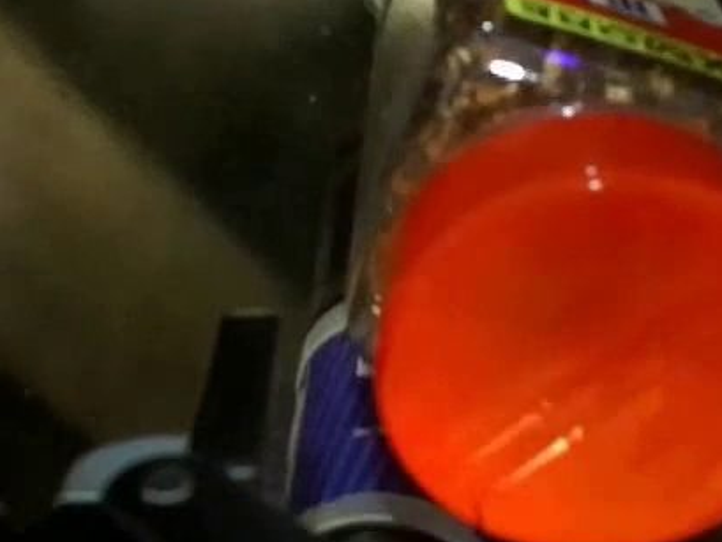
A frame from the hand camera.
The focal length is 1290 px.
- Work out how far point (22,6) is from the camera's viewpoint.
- 29.8 cm.
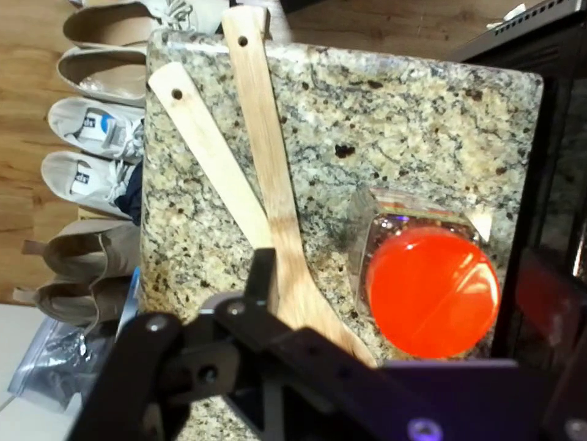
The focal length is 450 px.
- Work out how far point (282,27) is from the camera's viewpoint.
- 111.1 cm.
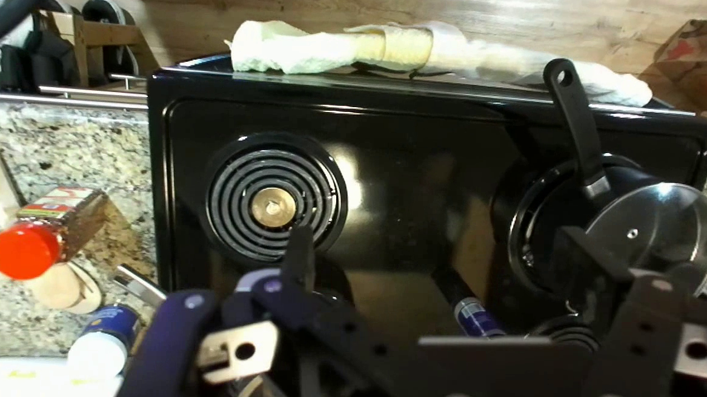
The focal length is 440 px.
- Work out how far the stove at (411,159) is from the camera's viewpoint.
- 57.6 cm.
